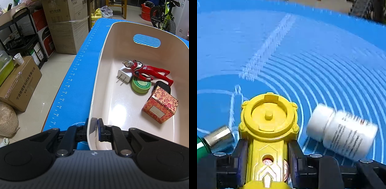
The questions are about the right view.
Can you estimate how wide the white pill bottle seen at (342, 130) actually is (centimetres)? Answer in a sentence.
For the white pill bottle seen at (342, 130), the width is 4 cm.
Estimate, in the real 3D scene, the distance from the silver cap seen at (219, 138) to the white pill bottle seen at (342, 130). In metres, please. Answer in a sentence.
The vector from the silver cap seen at (219, 138) to the white pill bottle seen at (342, 130) has a length of 0.11 m.
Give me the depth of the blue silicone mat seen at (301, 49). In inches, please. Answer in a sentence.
Looking through the camera, the blue silicone mat seen at (301, 49) is about 14 in away.
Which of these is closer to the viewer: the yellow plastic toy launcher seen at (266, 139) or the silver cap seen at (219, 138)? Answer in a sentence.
When the yellow plastic toy launcher seen at (266, 139) and the silver cap seen at (219, 138) are compared by distance to the camera, the closer is the yellow plastic toy launcher.
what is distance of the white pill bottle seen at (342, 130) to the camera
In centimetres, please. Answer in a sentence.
The depth of the white pill bottle seen at (342, 130) is 19 cm.
